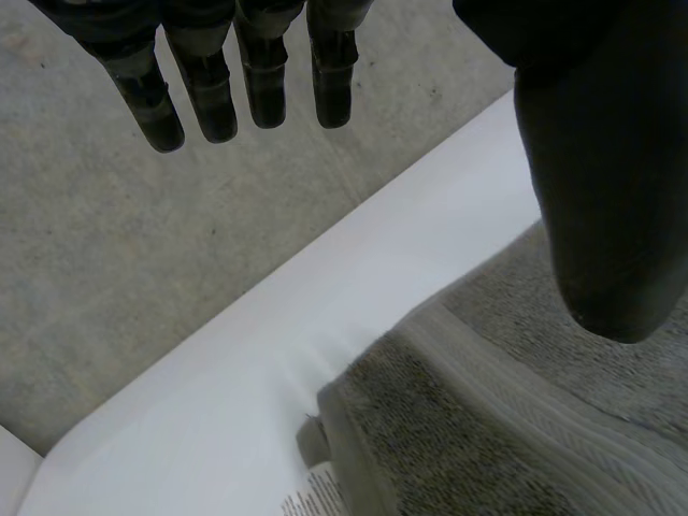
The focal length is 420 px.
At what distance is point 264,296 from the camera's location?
57.3 centimetres

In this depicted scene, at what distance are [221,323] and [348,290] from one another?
0.760ft

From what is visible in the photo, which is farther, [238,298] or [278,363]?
[238,298]

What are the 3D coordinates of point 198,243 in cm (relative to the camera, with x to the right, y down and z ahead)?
(-20.8, -2.6, 59.8)

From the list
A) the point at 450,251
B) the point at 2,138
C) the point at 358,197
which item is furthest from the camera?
the point at 358,197

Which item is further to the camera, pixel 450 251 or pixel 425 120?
pixel 425 120

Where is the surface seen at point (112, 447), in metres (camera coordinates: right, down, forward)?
(-0.244, 0.195, 0.438)

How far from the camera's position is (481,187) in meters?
0.463

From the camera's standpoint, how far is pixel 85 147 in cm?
52.8

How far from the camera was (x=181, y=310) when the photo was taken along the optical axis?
0.605 metres

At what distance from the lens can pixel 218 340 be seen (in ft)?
1.730

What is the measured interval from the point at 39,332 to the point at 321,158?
0.452m

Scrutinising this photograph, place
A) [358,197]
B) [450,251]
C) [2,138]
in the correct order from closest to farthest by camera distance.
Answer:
[450,251]
[2,138]
[358,197]

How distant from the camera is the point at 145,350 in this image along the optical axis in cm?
59.5

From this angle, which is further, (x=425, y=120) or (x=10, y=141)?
(x=425, y=120)

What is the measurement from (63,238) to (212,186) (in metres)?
0.197

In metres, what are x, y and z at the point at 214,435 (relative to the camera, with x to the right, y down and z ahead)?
(-0.107, 0.143, 0.343)

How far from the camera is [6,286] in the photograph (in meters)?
0.522

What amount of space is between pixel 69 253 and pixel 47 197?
7.3 centimetres

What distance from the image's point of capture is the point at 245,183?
23.97 inches

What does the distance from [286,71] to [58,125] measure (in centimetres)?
30.2

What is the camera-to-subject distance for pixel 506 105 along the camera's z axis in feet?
2.265

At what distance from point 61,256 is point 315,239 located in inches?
13.47
